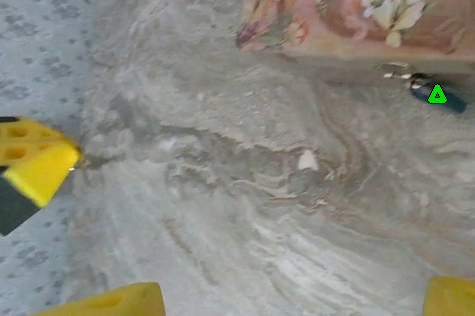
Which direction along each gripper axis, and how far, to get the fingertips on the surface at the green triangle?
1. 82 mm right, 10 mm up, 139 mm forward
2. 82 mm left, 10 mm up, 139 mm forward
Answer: 1
